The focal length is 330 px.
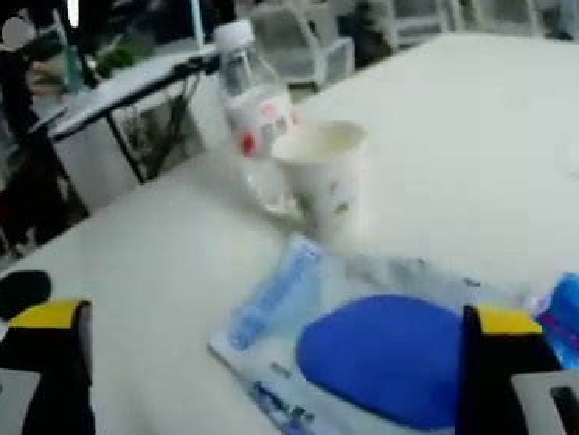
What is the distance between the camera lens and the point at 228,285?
0.260 meters

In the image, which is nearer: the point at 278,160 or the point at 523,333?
the point at 523,333

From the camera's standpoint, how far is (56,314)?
8.4 centimetres

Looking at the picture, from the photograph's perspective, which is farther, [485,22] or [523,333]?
[485,22]

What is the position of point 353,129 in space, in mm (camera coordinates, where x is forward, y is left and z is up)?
(245, -50, 67)

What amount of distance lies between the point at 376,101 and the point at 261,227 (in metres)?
0.304

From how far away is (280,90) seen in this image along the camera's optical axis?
25.9 centimetres

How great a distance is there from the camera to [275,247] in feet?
0.933

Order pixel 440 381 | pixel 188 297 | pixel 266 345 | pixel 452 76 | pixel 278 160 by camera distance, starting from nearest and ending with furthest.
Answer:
pixel 440 381, pixel 266 345, pixel 278 160, pixel 188 297, pixel 452 76

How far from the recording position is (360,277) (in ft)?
0.717

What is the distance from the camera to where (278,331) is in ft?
0.674

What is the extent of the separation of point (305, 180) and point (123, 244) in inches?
9.43

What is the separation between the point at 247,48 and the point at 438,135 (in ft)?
0.807

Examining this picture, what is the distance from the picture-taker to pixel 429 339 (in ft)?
0.540

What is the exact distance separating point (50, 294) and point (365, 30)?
328.9 cm

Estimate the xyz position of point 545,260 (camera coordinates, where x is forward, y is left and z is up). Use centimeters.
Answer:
(18.3, -18.3, -4.0)

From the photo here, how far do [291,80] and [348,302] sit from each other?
6.476 ft

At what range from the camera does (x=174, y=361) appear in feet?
0.687

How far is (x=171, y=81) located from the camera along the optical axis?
1.343 ft

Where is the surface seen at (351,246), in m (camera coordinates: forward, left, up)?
(0.260, -0.049, -0.024)

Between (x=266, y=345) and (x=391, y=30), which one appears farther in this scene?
(x=391, y=30)

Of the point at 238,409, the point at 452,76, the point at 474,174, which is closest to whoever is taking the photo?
the point at 238,409

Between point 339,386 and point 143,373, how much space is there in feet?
0.452
